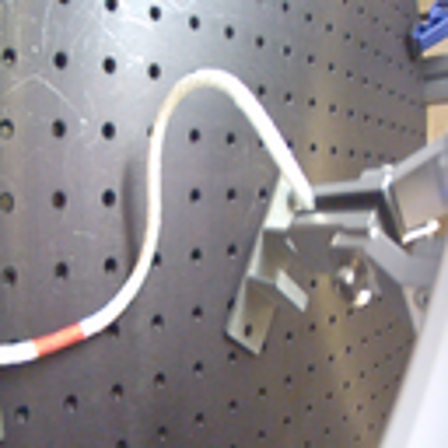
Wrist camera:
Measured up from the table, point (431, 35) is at 2.5 centimeters.
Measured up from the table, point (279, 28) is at 0.0 centimeters.
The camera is 16.9 centimeters above the table.
